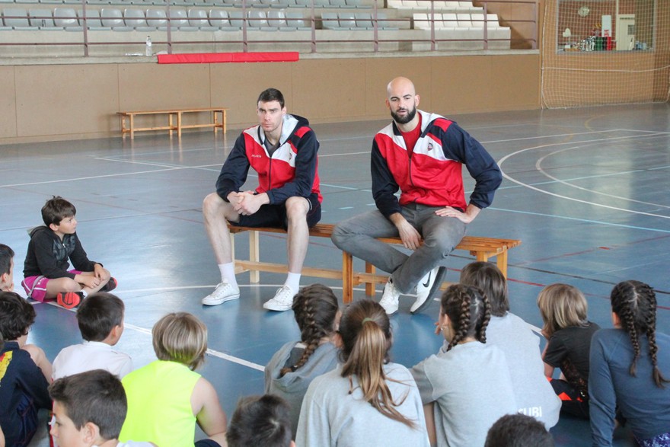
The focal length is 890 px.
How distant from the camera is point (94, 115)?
18578 millimetres

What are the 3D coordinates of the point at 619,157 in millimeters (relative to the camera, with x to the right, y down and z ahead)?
(4431, -1032, 13859)

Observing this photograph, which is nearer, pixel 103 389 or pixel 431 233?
pixel 103 389

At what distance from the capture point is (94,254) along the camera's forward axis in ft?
24.4

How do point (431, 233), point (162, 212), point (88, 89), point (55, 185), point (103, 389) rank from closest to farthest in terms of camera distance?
point (103, 389) → point (431, 233) → point (162, 212) → point (55, 185) → point (88, 89)

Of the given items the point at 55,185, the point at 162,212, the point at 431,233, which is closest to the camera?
the point at 431,233

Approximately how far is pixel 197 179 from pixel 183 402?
8902mm

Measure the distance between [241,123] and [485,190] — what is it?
15.5m

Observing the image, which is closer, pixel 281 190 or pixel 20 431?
pixel 20 431

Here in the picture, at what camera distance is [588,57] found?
2730cm

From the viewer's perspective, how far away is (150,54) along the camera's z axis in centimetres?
1919

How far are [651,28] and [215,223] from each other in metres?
26.1

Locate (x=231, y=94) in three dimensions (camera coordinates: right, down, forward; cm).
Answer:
(-238, -299, 2056)

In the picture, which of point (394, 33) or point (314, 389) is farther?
point (394, 33)

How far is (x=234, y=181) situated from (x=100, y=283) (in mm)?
1159

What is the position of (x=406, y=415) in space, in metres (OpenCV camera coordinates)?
(0.23, 0.63, 2.90)

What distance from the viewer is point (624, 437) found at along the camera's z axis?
3838 millimetres

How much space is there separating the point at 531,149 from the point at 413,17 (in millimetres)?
10720

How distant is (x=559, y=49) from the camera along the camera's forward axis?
27031 mm

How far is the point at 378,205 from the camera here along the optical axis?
19.8ft

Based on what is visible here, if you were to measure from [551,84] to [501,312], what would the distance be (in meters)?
24.3

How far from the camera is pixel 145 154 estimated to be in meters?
15.2

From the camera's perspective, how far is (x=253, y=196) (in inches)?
238
